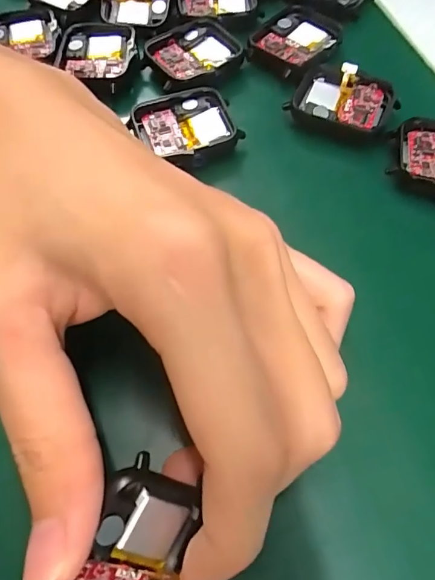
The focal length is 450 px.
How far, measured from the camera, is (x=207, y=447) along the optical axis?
0.304ft

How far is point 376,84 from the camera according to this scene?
0.210 meters

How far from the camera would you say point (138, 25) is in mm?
240

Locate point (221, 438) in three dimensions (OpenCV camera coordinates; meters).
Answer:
(0.001, 0.031, 0.092)

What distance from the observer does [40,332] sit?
4.41 inches

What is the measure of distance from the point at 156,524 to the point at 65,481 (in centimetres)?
3.1

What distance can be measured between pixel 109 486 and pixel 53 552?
0.017 meters

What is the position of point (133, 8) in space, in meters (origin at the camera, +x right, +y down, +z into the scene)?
(-0.045, -0.151, 0.242)

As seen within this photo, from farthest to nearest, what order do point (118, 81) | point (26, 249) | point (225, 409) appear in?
point (118, 81) > point (26, 249) > point (225, 409)

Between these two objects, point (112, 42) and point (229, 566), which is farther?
point (112, 42)

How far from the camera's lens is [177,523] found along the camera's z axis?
12.2 centimetres

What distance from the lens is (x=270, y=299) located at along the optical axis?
0.113 meters

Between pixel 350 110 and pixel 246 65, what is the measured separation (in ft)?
0.192

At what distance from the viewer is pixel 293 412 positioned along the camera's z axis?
0.110 meters

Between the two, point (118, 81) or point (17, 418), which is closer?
point (17, 418)

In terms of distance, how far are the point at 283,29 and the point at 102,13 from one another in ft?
0.315

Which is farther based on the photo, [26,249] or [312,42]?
[312,42]

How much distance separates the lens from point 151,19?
0.239 meters

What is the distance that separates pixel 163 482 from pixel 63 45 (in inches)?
8.39

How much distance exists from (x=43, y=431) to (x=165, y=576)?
5.2cm

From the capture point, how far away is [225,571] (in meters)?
0.110

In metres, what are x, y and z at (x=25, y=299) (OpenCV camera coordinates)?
(-0.048, 0.002, 0.112)

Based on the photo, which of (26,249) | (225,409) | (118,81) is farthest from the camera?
(118,81)
